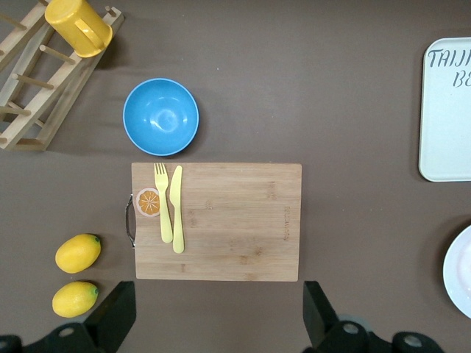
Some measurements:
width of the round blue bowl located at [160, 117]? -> Approx. 13.6 cm.
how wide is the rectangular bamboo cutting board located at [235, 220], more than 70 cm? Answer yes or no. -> No.
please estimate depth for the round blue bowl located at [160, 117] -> Approx. 53.8 cm.
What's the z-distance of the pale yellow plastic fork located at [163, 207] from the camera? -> Approx. 55.2 cm.
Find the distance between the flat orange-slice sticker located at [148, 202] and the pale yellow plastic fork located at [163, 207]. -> Approx. 3.3 cm.
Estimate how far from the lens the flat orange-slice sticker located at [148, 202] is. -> Approx. 55.5 cm.
